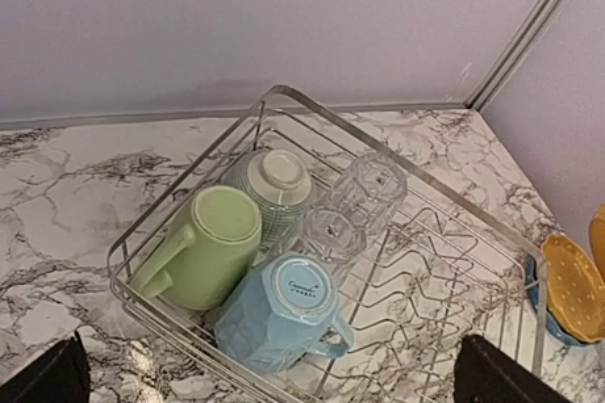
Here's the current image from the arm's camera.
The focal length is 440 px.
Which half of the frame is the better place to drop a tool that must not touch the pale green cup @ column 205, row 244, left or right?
right
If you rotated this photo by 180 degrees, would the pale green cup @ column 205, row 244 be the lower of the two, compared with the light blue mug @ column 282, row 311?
yes
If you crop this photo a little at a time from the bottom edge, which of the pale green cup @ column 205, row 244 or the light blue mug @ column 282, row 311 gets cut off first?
the light blue mug
